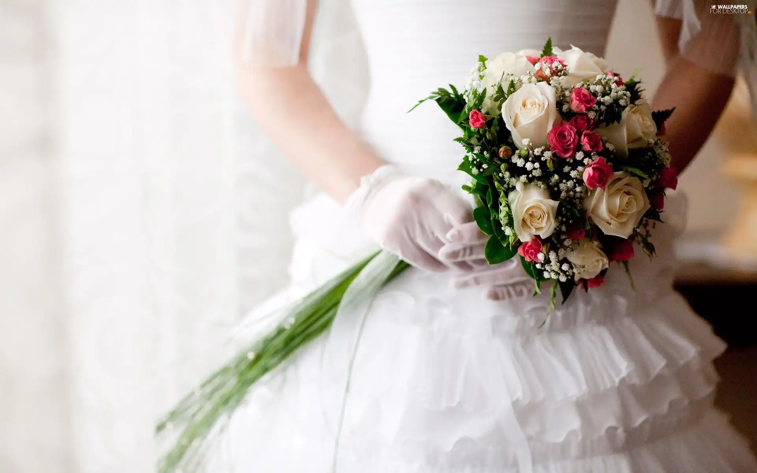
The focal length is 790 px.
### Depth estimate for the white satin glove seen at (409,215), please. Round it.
83 cm.

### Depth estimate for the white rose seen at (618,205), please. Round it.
78 cm.

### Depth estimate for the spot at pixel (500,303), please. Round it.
83 cm.

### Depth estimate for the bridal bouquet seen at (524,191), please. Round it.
78 cm.

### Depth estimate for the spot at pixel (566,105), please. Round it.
79 cm.

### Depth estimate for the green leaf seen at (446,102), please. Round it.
85 cm.

